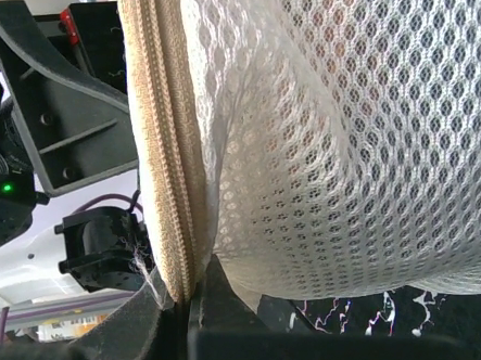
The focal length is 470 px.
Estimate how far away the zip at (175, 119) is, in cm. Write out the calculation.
Actual span: about 1.1 cm
Endpoints: (143, 124), (196, 117)
Apparent span = sqrt((196 - 143)^2 + (124 - 117)^2) = 53 px
Distance from the camera = focal length * actual span / apparent span = 470 * 1.1 / 53 = 9.8 cm
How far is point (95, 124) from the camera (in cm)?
22.9
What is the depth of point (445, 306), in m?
0.22
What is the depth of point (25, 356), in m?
0.03
